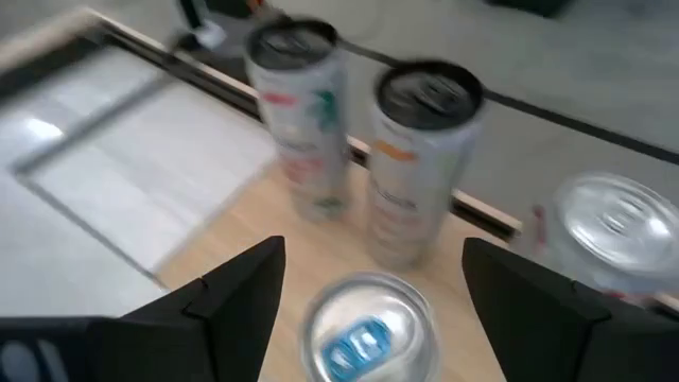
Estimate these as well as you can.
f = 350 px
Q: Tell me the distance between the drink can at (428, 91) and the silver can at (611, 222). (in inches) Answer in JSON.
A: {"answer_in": 4.1}
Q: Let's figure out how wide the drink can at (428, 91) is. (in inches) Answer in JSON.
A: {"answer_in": 1.9}
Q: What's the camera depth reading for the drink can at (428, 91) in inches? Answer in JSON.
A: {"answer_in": 6.6}
